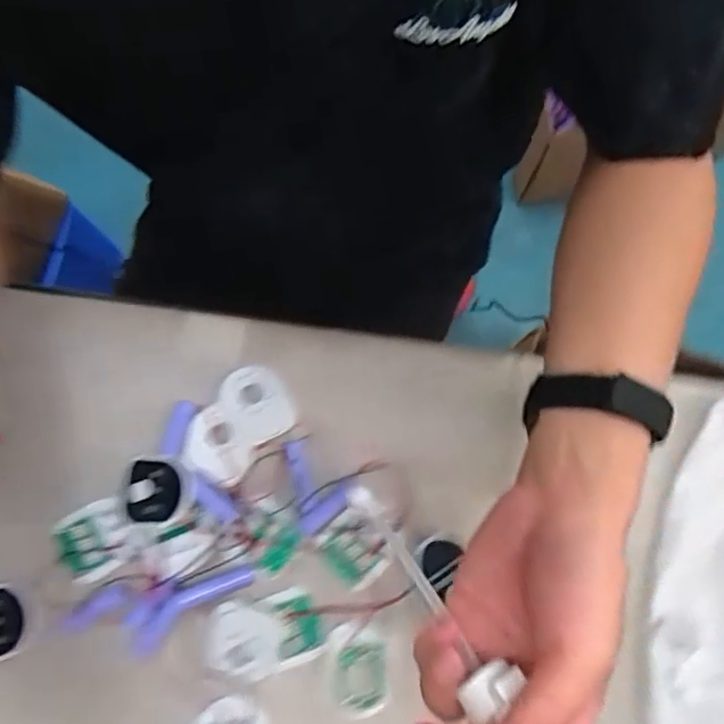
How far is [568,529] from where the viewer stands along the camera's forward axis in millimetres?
289

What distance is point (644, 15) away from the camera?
0.29 meters

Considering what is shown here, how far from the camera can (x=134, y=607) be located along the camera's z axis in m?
0.44

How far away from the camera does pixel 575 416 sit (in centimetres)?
32.6

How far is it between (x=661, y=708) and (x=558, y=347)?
0.854ft

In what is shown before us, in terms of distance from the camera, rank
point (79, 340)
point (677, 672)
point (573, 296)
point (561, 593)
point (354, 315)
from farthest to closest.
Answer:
point (354, 315)
point (79, 340)
point (677, 672)
point (573, 296)
point (561, 593)

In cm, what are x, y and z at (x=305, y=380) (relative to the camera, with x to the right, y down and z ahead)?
(-4.2, 1.4, 48.4)

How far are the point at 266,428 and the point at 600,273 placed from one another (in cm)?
24.7

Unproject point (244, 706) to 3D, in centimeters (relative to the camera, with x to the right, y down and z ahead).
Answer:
(-7.8, 22.7, 43.2)

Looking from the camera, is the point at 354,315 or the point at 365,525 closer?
the point at 365,525

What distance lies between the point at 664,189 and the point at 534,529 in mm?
215

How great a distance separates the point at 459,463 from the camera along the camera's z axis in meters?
0.47

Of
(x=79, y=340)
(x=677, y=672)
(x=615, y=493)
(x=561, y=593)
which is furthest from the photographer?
(x=79, y=340)

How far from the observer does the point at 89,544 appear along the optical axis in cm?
45.9

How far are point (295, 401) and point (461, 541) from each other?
0.504 ft

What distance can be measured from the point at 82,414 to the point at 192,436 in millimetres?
83

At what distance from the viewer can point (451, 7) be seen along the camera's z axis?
0.29 meters

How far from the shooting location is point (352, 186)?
54.6cm

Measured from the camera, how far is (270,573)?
45.8 cm

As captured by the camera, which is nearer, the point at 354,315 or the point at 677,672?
the point at 677,672

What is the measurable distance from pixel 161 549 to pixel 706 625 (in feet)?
1.22

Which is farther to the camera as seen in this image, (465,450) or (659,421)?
(465,450)

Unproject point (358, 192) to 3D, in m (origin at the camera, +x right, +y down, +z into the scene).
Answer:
(-0.003, -0.141, 0.545)
